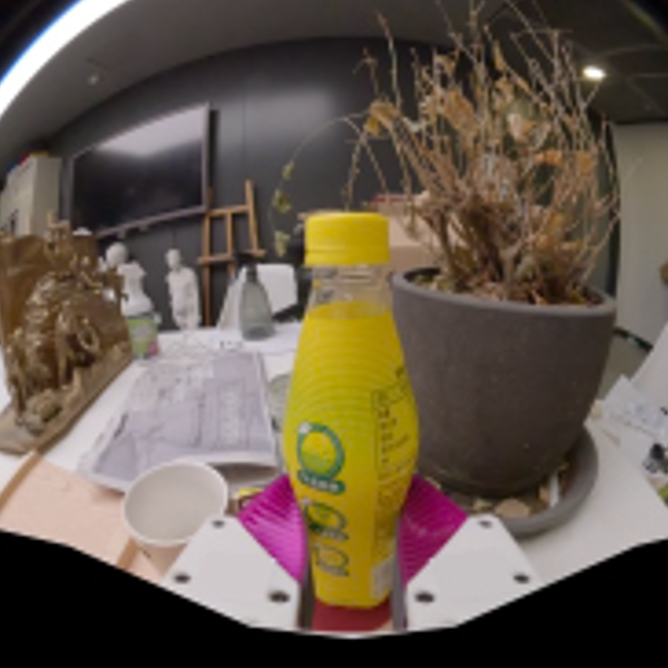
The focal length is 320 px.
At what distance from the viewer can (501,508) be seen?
240 millimetres

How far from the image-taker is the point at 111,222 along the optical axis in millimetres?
2078

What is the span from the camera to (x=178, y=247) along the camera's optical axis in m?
2.249

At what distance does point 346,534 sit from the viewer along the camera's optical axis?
0.354 feet

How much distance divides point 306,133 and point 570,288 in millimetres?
2341

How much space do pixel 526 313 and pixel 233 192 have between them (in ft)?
7.869

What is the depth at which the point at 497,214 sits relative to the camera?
0.772 feet

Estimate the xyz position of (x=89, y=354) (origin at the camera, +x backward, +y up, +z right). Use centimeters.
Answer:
(-53.1, -3.5, -52.2)

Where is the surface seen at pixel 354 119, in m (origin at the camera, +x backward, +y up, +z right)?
(-1.994, 1.601, 0.123)

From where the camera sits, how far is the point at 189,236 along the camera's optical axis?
222.8 cm

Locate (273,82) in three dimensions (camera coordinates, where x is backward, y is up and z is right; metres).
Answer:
(-1.877, 1.965, -0.506)

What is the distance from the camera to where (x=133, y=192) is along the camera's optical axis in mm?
2016

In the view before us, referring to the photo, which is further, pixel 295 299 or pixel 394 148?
pixel 394 148

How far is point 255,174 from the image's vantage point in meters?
2.115

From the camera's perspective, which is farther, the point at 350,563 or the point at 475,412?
the point at 475,412

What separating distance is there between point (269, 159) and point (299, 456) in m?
2.428

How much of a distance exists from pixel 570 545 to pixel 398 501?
246 millimetres

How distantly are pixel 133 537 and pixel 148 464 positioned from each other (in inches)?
8.41

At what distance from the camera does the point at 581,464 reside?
248 millimetres

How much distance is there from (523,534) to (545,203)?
3158 mm

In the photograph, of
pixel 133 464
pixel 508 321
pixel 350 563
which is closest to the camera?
pixel 350 563

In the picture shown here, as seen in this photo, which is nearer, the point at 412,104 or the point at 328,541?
the point at 328,541

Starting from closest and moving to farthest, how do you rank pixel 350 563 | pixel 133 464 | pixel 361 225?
pixel 361 225 → pixel 350 563 → pixel 133 464
